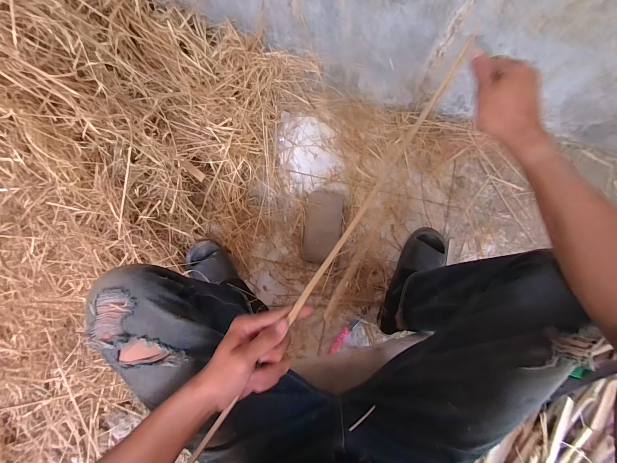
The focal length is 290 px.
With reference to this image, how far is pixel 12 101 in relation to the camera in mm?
494

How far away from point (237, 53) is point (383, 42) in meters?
0.400

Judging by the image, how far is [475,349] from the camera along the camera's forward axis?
1.336 ft

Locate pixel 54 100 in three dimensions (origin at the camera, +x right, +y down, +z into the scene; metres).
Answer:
(-0.481, -0.247, 0.550)

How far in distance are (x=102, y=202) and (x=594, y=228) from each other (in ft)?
2.716

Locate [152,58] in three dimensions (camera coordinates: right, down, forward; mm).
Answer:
(-379, -419, 705)

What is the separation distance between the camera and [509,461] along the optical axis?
2.429ft

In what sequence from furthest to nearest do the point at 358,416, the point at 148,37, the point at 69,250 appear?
1. the point at 148,37
2. the point at 69,250
3. the point at 358,416

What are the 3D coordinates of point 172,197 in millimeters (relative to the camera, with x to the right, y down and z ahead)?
(-360, -90, 769)

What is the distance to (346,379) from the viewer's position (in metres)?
0.587

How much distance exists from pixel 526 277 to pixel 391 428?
0.301m

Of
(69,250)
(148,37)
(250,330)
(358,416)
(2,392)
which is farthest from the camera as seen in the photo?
(2,392)

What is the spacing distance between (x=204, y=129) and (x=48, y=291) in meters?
0.535

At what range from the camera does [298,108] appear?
3.212 ft

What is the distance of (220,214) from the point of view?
90.1 centimetres

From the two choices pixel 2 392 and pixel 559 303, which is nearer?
pixel 559 303

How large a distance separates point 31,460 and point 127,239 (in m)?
0.696

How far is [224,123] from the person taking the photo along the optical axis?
828mm

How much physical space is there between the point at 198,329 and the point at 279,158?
25.64 inches

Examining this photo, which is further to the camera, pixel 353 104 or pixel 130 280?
pixel 353 104

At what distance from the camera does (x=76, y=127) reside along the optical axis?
1.918 feet

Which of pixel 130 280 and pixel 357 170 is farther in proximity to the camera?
pixel 357 170

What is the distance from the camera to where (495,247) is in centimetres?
87.7
